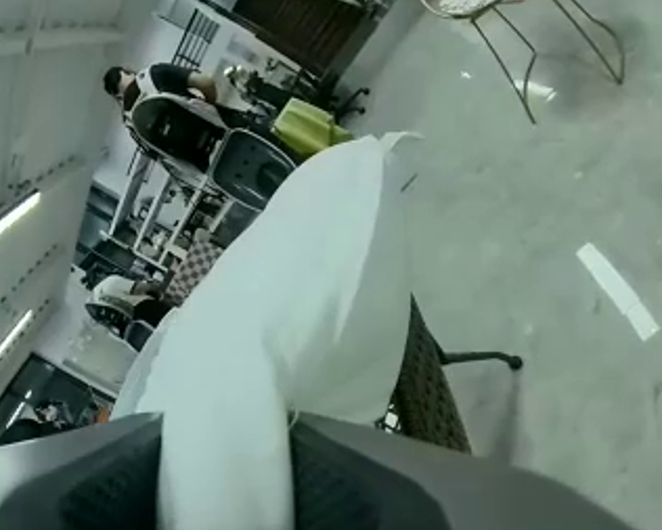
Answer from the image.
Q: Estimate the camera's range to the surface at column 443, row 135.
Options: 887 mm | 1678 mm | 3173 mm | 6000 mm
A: 1678 mm
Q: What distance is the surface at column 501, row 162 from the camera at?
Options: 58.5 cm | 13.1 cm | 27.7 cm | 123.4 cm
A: 123.4 cm
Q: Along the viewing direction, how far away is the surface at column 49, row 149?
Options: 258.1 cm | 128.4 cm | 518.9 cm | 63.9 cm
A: 258.1 cm
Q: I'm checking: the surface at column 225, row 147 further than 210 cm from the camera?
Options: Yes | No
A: No
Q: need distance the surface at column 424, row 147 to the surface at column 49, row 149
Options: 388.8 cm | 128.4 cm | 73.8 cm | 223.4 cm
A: 388.8 cm
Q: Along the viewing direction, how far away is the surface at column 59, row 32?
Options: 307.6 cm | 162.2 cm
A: 162.2 cm
